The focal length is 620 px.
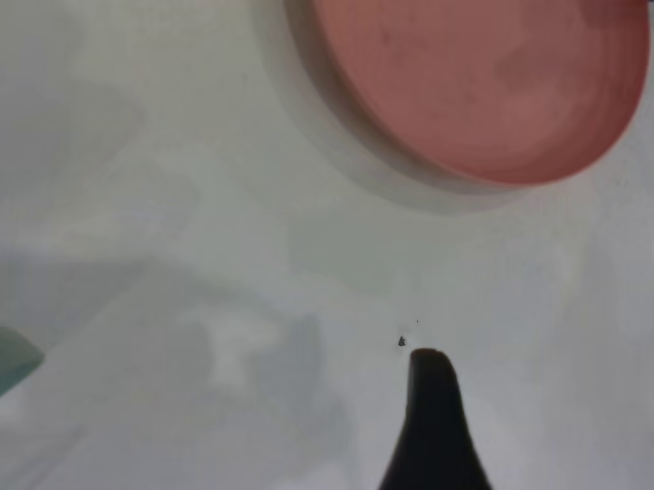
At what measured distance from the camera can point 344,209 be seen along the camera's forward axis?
0.966 ft

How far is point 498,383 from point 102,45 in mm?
241

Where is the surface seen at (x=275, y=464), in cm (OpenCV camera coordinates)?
(-2.5, 9.1, 26.9)

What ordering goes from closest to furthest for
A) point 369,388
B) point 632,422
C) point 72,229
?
point 72,229 < point 369,388 < point 632,422

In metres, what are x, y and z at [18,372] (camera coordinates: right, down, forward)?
(-0.117, 0.045, 0.236)

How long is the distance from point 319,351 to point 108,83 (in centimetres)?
14.5

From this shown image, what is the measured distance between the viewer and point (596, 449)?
33.7 centimetres

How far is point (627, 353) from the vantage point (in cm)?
35.3

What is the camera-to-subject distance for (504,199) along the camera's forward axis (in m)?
0.331

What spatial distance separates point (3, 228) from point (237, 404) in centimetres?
11.5

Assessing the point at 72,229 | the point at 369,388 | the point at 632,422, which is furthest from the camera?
the point at 632,422

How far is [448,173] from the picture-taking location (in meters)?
0.319

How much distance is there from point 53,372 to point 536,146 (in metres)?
0.254

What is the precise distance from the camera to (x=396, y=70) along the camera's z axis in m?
0.307

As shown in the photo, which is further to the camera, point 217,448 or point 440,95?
point 440,95

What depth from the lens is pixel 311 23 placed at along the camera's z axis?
29.6 centimetres

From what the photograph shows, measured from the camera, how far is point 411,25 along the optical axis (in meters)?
0.313

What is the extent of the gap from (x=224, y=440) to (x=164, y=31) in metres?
0.176

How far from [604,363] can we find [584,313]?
0.030 meters

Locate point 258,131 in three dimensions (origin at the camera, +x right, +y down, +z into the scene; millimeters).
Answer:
(-34, -55, 282)

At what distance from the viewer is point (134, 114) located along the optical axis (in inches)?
10.30

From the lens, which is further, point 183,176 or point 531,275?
point 531,275

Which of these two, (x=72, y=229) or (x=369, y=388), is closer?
(x=72, y=229)
